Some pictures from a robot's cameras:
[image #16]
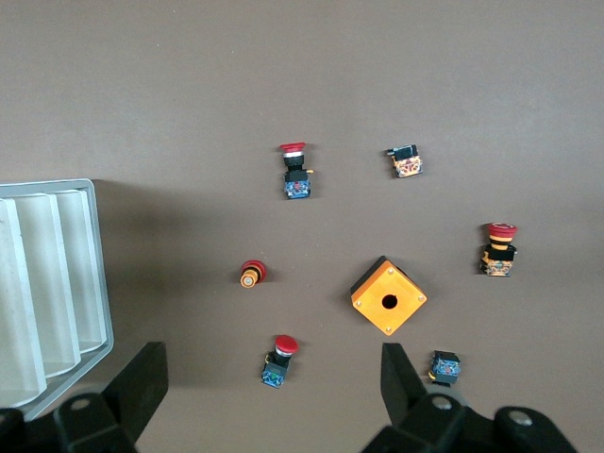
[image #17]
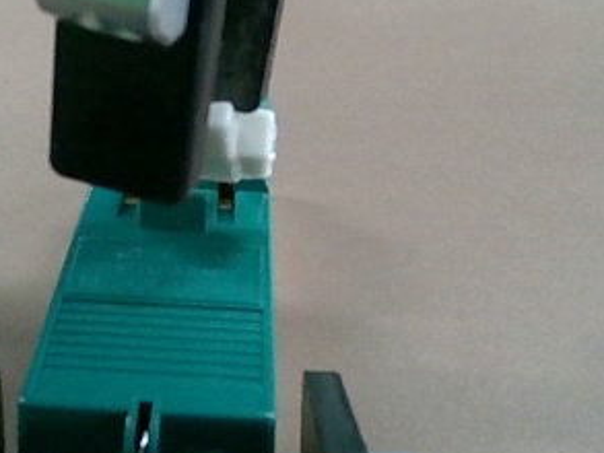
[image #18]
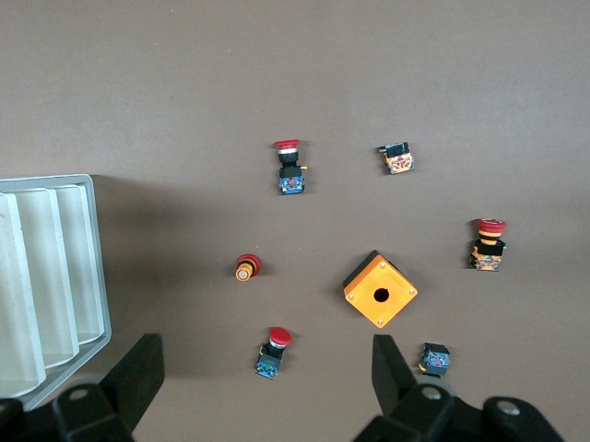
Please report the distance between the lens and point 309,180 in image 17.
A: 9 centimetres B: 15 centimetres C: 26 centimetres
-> C
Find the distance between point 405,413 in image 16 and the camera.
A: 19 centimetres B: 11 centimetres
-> B
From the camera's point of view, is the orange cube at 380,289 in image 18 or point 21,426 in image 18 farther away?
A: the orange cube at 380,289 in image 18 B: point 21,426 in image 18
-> A
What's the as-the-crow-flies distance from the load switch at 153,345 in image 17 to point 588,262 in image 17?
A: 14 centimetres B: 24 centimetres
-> A
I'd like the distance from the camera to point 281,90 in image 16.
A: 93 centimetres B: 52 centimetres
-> B
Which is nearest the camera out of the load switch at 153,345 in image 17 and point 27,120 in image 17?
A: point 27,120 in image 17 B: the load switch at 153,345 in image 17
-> B
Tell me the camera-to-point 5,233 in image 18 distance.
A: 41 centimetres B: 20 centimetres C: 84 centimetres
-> A
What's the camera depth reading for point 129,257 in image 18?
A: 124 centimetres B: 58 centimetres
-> B
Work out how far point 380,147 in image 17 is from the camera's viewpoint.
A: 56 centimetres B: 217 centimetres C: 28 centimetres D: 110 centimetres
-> C
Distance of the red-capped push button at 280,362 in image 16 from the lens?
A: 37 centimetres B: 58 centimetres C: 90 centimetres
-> B
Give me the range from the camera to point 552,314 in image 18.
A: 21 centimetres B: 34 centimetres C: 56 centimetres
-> C
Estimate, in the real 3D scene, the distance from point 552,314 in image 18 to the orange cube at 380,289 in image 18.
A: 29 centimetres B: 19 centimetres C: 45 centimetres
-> A
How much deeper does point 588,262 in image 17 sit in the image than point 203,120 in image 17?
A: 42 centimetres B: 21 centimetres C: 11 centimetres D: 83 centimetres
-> C
